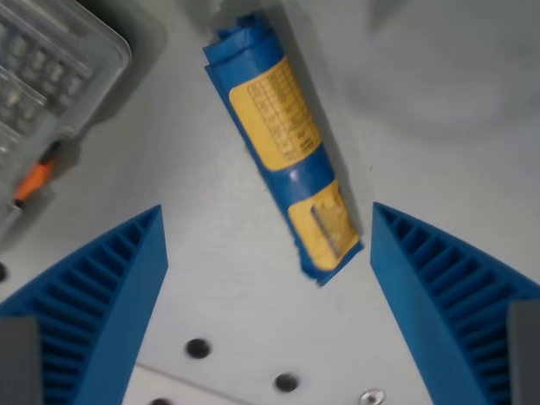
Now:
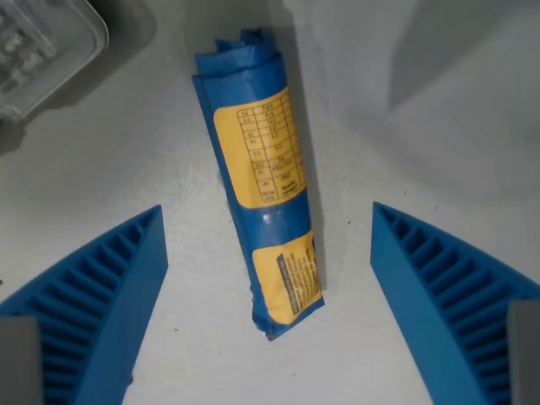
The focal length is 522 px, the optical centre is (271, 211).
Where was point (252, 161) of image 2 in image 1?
[269, 128]
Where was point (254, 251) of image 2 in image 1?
[289, 208]
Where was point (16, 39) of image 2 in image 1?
[58, 69]
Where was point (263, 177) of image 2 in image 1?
[282, 139]
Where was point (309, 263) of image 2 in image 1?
[339, 209]
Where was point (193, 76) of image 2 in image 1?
[206, 67]
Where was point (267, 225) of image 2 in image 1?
[295, 182]
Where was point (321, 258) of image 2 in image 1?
[351, 205]
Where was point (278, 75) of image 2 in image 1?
[274, 47]
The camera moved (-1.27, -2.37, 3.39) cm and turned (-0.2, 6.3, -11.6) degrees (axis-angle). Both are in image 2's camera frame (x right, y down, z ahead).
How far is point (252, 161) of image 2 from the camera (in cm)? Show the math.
Same point in image 1: (269, 128)
Lens distortion: small
With the camera's turn undone = (269, 128) rotated by (0.2, -6.3, 11.6) degrees = (229, 121)
Disparity in y = 121 − 161 = -40 px
Pixels from centre = 121 − 211 = -90 px
Depth = (focal length × move down − pixels from centre × move ahead) / disparity = (522 × (-2.37) − (-90) × 3.39) / (-40) = (-1237.14 − (-305.1)) / (-40) = -932.04 / (-40) = 23.3 cm
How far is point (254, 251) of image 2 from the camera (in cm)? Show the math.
Same point in image 1: (289, 208)
Lens distortion: small
With the camera's turn undone = (289, 208) rotated by (0.2, -6.3, 11.6) degrees = (232, 204)
Disparity in y = 204 − 251 = -47 px
Pixels from centre = 204 − 211 = -7 px
Depth = (focal length × move down − pixels from centre × move ahead) / disparity = (522 × (-2.37) − (-7) × 3.39) / (-47) = (-1237.14 − (-23.73)) / (-47) = -1213.41 / (-47) = 25.8 cm
